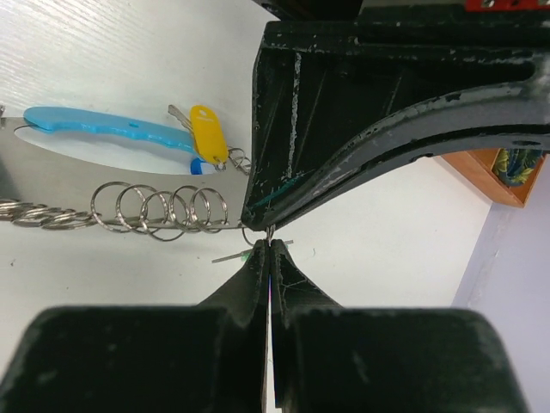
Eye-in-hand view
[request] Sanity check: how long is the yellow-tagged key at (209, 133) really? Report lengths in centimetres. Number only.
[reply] 4.7
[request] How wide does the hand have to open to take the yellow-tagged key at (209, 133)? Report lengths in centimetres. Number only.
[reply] 2.5
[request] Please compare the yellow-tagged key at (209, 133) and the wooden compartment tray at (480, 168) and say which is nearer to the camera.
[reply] yellow-tagged key
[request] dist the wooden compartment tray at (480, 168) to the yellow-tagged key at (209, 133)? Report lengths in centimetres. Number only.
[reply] 37.7
